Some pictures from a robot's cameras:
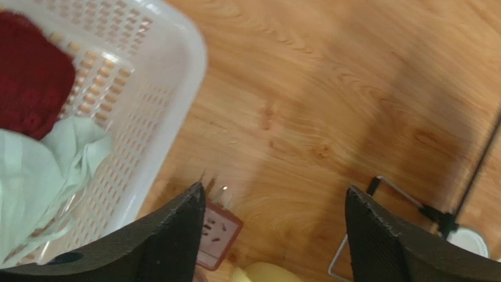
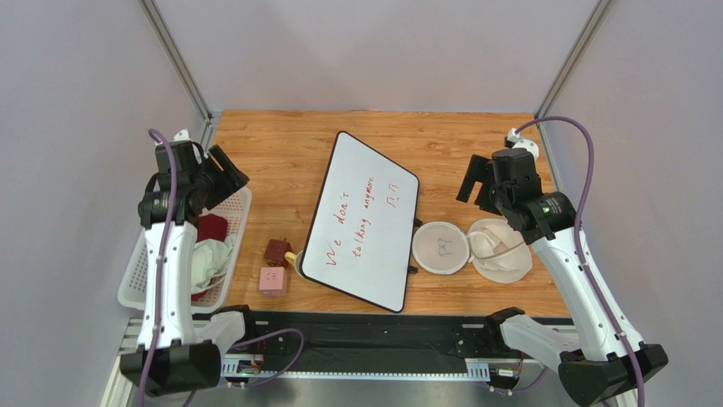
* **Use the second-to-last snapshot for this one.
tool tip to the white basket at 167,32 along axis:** 15.7 centimetres
